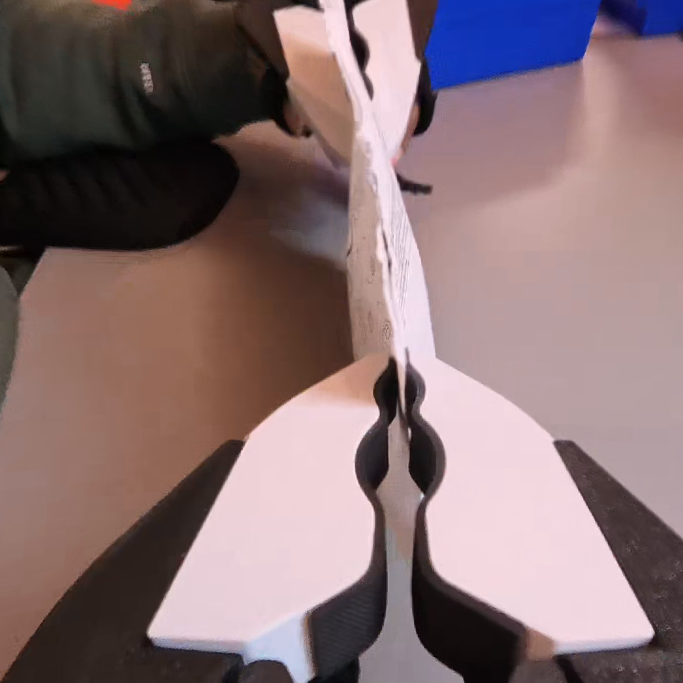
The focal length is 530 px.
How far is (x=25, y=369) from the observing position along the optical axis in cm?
31.2

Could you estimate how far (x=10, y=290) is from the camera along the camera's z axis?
13.76 inches

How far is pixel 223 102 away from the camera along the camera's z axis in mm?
391

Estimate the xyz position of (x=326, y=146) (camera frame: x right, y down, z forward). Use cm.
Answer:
(-0.4, -8.5, 24.7)

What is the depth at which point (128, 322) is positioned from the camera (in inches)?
12.90

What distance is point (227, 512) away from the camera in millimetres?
82

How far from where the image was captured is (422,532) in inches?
2.93

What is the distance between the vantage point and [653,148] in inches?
15.53

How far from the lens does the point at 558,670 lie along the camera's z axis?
54mm

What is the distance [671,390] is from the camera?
24.1 cm
